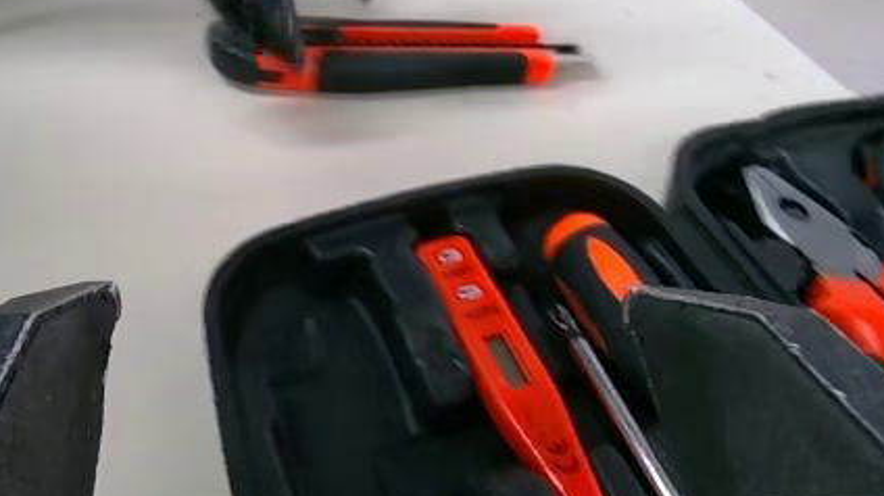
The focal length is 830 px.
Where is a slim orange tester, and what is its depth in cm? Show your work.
Pixel: (518, 415)
Edge pixels: (488, 410), (552, 378)
Span in the image = √((552 − 488)² + (410 − 378)²) = 72 px
Real span ≈ 1.8 cm
Depth = focal length × real span / span in the image = 830 × 1.8 / 72 = 20.8 cm
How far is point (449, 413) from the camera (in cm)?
20.8
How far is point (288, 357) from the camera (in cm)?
21.9
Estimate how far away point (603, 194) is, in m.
0.245
